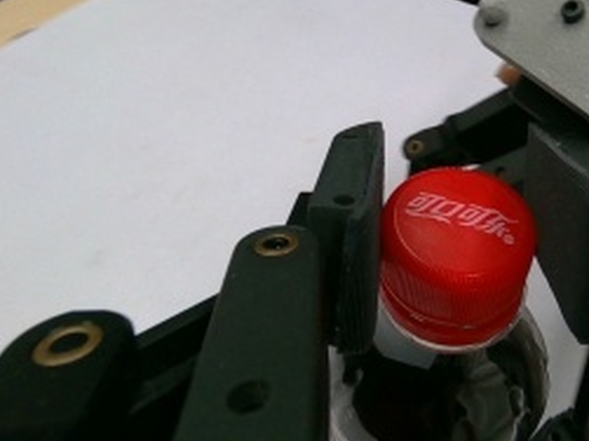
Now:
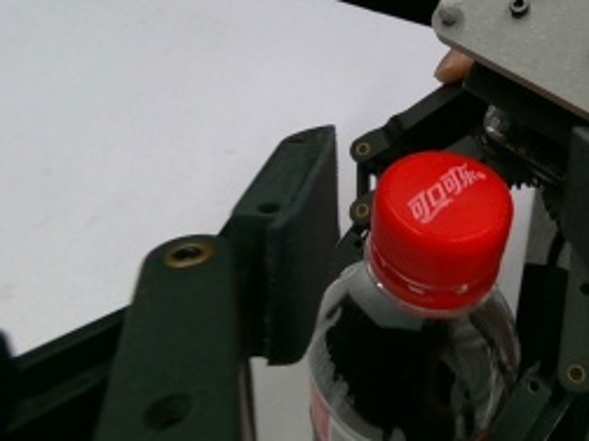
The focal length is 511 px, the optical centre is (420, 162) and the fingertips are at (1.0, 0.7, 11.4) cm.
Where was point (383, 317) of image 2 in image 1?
[389, 349]
